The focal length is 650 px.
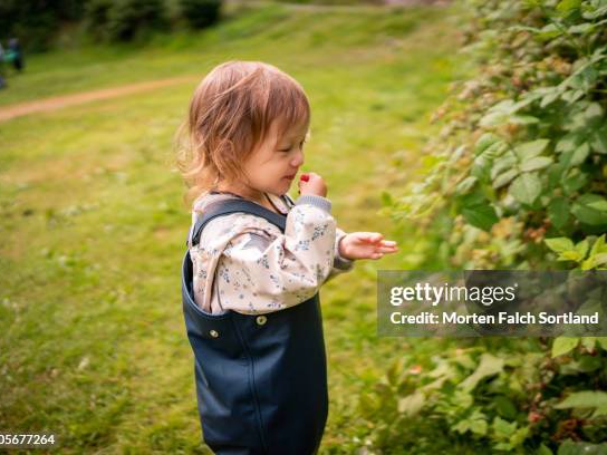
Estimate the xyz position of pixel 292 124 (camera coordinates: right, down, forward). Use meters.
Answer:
(-0.03, -0.26, 1.64)

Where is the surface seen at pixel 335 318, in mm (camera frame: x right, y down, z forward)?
(167, 477, 3425)

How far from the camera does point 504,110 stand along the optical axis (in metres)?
2.01

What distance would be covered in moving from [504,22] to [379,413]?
5.39ft

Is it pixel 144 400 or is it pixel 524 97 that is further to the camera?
pixel 144 400

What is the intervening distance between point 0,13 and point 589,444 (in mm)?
4938

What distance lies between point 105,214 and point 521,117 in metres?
3.76

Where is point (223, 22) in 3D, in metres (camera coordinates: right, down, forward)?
(-1.89, -4.85, 15.51)

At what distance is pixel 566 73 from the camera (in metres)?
2.17

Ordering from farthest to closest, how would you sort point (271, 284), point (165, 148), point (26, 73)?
point (26, 73), point (165, 148), point (271, 284)

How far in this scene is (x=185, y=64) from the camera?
1225 centimetres

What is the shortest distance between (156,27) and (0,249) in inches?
459

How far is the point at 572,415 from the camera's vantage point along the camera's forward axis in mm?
2111

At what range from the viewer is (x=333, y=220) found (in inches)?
61.9

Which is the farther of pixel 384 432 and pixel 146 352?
pixel 146 352

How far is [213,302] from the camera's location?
5.34 ft

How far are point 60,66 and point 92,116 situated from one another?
5.54m

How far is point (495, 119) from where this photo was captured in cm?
203

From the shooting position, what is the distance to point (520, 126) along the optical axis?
2345 mm

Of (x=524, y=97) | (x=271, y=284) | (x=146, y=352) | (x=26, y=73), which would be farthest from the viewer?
(x=26, y=73)

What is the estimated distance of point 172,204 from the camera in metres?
5.13

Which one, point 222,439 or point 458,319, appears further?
point 458,319

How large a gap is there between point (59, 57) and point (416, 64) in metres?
7.75
